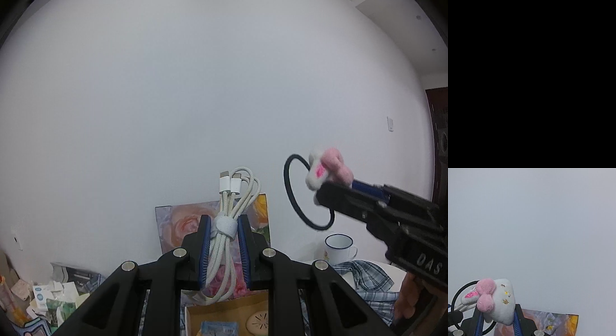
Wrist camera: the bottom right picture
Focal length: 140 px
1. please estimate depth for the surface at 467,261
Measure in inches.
22.7 in
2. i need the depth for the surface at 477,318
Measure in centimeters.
8.1 cm
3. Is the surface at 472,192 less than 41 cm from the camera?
No
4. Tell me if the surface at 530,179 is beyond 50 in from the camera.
No
